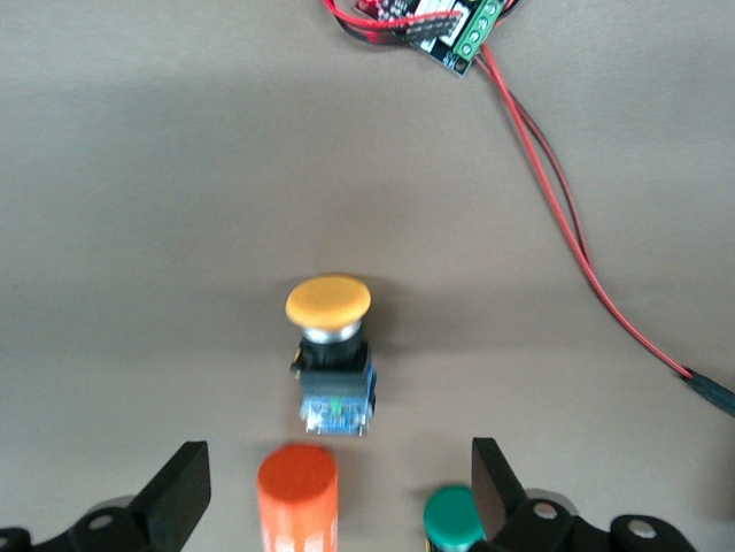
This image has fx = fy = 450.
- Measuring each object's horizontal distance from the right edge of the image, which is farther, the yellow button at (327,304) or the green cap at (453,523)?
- The yellow button.
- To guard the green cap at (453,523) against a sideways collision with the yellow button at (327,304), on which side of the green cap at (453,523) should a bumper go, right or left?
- Left.
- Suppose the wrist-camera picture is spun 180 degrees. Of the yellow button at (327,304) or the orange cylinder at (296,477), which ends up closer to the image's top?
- The orange cylinder.
